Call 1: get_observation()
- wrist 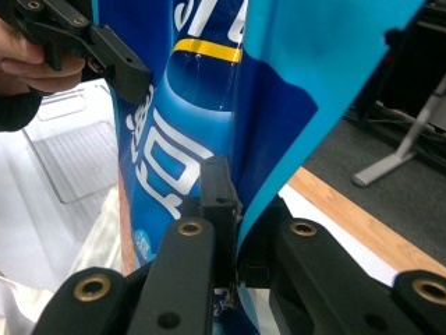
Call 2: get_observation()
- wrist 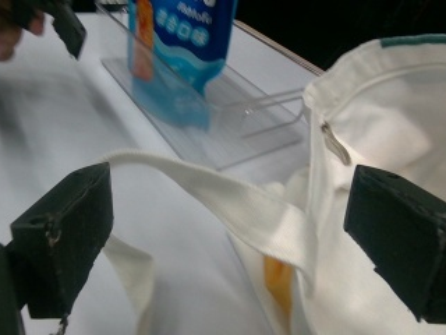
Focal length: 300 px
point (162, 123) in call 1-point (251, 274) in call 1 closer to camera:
Point (251, 274) in call 1.
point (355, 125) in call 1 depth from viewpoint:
1928 mm.
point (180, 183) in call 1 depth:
135 mm.
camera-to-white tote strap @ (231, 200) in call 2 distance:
125 mm.
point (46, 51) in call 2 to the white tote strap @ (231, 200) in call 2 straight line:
408 mm.
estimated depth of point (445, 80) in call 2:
221 mm.
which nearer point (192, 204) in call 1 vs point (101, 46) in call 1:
Point (192, 204) in call 1.
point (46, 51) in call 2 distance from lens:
398 mm.
